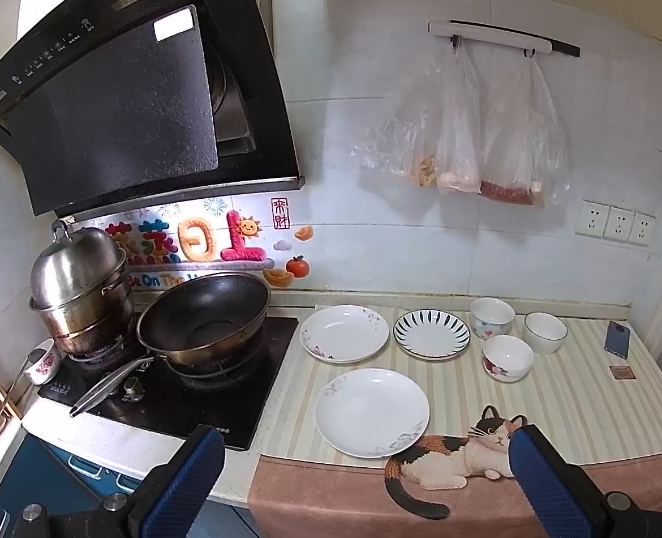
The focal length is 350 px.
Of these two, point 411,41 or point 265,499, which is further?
point 411,41

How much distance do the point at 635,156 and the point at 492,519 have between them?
0.86 meters

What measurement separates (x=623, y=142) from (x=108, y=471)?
55.64 inches

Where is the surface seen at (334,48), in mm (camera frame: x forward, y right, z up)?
(630, -4, 469)

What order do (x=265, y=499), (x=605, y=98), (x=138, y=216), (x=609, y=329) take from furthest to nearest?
(x=138, y=216) → (x=609, y=329) → (x=605, y=98) → (x=265, y=499)

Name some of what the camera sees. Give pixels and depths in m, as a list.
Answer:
- black wok (205,319): 0.797 m
- flowered white plate (344,333): 0.829 m
- small brown card (622,372): 0.600 m
- blue-striped plate (430,333): 0.801 m
- phone (617,339): 0.696 m
- plain white plate (371,411): 0.609 m

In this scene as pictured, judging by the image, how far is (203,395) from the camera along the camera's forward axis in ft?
2.20

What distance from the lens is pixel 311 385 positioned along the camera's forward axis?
68.7 cm

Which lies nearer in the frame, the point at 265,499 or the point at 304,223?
the point at 265,499

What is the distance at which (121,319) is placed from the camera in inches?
30.74

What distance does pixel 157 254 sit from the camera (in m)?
0.97

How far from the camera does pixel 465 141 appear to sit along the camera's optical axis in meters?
0.60

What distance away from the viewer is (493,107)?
0.60m

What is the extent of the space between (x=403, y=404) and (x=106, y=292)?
714 millimetres

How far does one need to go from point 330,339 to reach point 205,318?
12.14 inches

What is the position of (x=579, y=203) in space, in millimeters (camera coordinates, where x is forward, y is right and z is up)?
(676, 587, 184)

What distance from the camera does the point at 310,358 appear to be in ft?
2.49

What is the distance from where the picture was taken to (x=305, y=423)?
0.60 m
